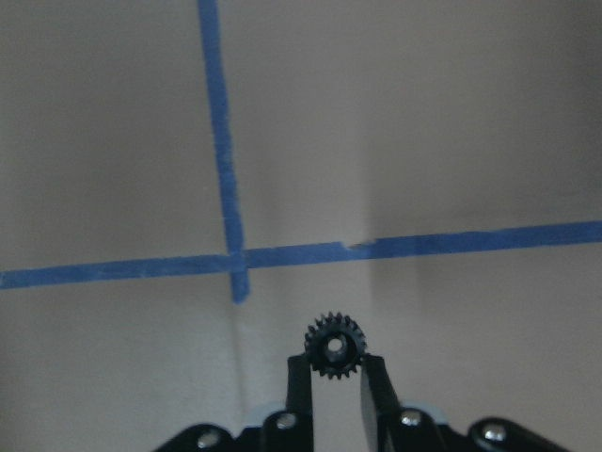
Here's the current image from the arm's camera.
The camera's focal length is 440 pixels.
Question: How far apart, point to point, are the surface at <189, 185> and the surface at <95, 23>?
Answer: 10 centimeters

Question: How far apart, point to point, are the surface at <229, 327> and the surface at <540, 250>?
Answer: 16 centimeters

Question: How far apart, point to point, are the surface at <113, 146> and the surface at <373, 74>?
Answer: 14 centimeters

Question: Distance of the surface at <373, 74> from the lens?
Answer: 21 centimeters

